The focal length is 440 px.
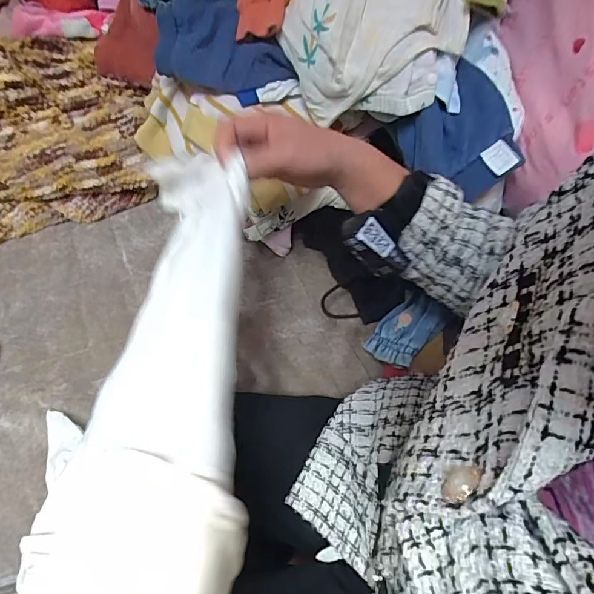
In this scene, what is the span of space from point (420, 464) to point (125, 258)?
58.1cm

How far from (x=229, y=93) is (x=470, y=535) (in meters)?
0.524

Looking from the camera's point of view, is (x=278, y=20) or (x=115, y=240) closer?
(x=278, y=20)

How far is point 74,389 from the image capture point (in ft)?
1.846

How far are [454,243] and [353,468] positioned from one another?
0.776 feet

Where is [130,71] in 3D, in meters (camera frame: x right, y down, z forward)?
(-0.261, -0.348, 0.688)

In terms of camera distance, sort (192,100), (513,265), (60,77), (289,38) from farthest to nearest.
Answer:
(60,77), (192,100), (289,38), (513,265)

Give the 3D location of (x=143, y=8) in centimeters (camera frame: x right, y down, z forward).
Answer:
(-19.9, -36.8, 57.3)

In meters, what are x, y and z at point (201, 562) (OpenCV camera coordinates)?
(-0.051, 0.140, 0.222)

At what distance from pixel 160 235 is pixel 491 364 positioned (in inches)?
23.20

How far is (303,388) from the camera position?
0.574 m

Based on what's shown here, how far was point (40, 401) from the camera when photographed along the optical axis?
1.782ft

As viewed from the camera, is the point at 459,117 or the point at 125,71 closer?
the point at 459,117

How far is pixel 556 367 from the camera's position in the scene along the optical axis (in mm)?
189

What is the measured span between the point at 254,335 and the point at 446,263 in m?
0.281

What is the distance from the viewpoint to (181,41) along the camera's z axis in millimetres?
529

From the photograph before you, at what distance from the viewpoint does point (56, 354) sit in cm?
59.5

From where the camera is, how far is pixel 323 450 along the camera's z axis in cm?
44.0

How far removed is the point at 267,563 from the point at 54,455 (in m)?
0.281

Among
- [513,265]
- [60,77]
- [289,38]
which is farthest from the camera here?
[60,77]

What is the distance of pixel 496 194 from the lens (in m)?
0.555

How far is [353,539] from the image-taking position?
382 mm

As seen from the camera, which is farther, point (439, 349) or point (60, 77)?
point (60, 77)
